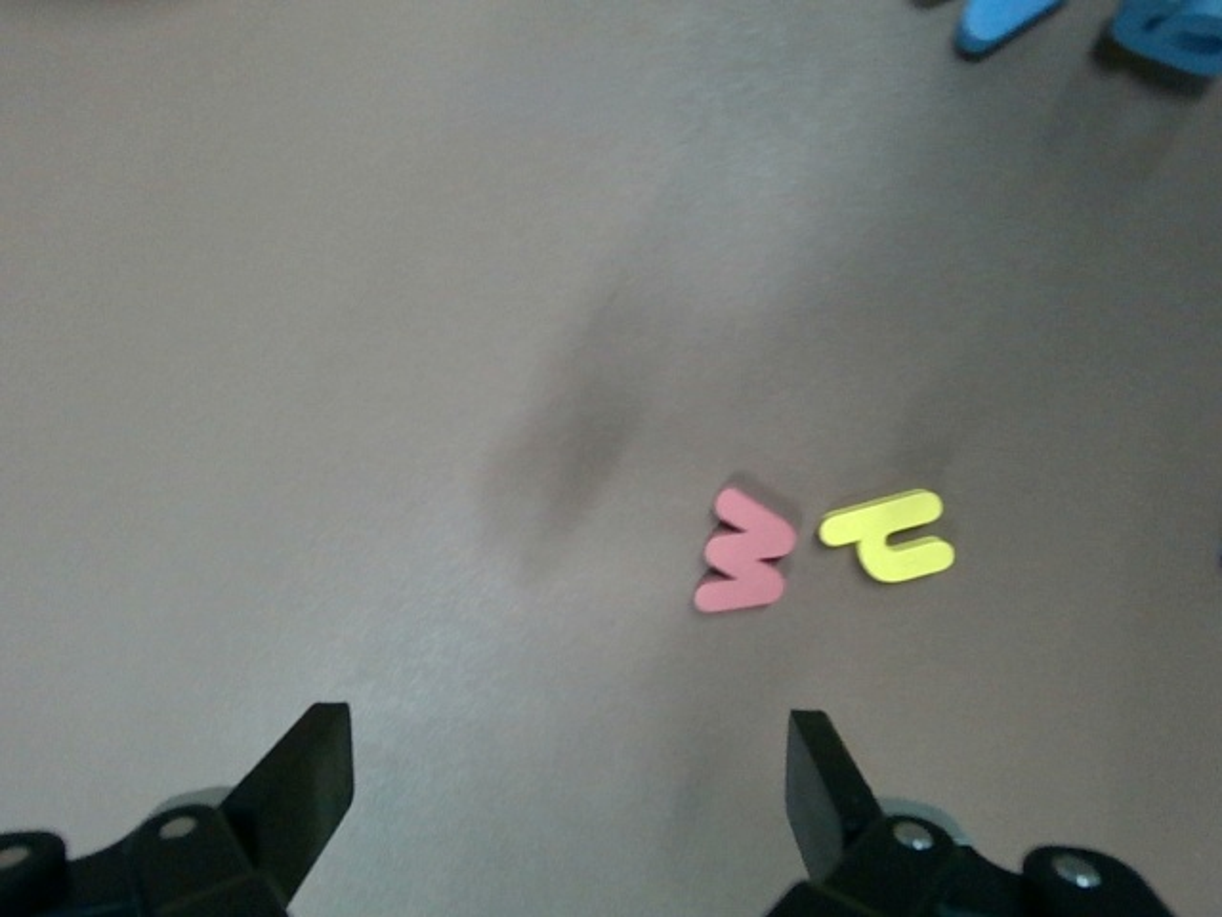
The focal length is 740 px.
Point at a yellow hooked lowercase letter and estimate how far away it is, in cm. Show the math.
Position in the image: (883, 518)
Endpoints: (875, 499), (896, 584)
Span in the image = sqrt((896 - 875)^2 + (584 - 499)^2) = 88 px
Physical span ≈ 2.5 cm
Depth = focal length * physical span / span in the image = 740 * 2.5 / 88 = 21.0 cm
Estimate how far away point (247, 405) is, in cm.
22.4
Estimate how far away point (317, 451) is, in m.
0.224
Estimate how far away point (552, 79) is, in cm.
20.7
